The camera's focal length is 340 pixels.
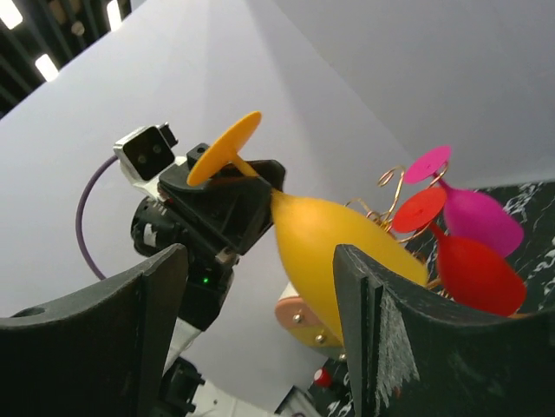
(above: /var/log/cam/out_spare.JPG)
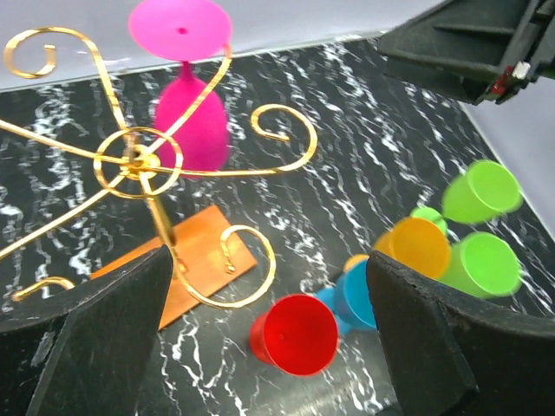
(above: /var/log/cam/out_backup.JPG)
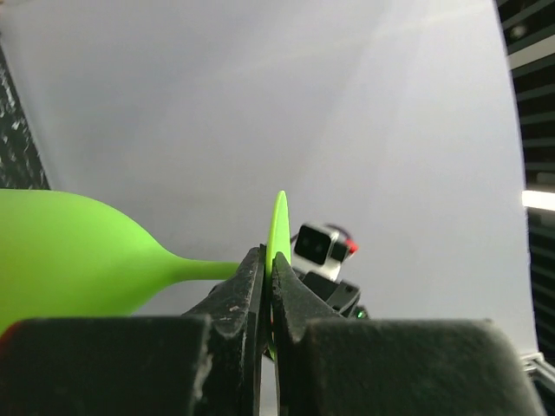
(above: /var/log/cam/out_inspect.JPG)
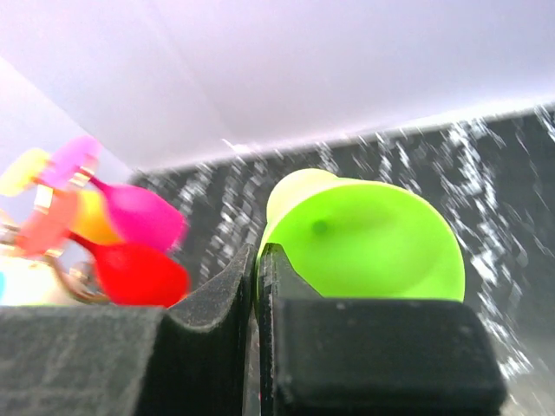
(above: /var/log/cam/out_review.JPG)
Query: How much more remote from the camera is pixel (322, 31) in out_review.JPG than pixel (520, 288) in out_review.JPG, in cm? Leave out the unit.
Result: 13.3
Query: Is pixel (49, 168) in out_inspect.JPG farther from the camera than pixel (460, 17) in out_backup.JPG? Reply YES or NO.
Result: YES
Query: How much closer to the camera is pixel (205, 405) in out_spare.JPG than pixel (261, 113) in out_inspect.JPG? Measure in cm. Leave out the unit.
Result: 15.8
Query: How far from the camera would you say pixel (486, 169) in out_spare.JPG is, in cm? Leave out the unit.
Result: 88.3
